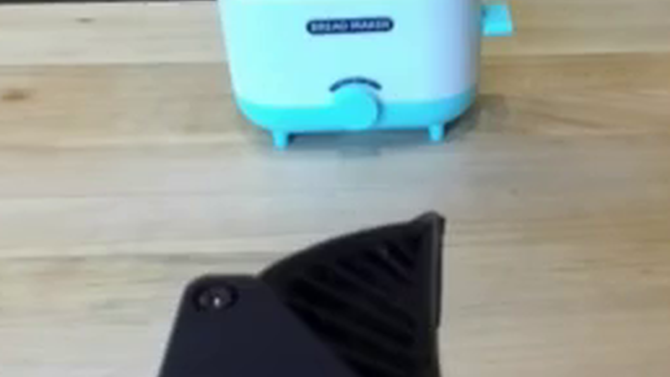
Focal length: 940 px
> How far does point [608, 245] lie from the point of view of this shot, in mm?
407mm
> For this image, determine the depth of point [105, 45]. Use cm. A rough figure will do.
57cm
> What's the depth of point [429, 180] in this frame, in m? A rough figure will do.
0.45m
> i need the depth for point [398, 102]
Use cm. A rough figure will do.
48cm
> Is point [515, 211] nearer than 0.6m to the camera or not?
Yes
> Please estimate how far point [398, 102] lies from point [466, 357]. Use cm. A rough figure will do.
15cm
